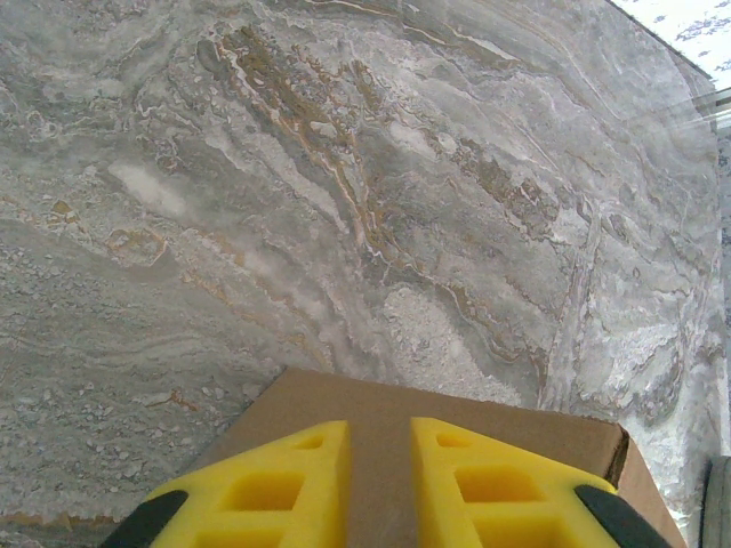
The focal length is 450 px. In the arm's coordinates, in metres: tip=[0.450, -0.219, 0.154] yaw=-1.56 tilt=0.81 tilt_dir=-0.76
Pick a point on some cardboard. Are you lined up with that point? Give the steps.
Cardboard: pixel (303, 399)
Spot straight below the gripper: (202, 377)
Error right in the image ~ 0.031 m
Error up in the image ~ -0.007 m
Image right, in the arm's axes = (cos(yaw), sin(yaw)) = (cos(-1.56), sin(-1.56)) = (0.011, -1.000)
Image up, in the arm's axes = (-sin(yaw), cos(yaw)) = (1.000, 0.011)
Move = error right * image right + error up * image up = 0.031 * (0.011, -1.000) + (-0.007) * (1.000, 0.011) = (-0.007, -0.031) m
Goal = tip + move = (0.450, -0.219) + (-0.007, -0.031) = (0.443, -0.250) m
Distance to move = sqrt((-0.007)**2 + (-0.031)**2) = 0.032 m
Lined up (within 0.02 m)? 0.032 >= 0.02, so no
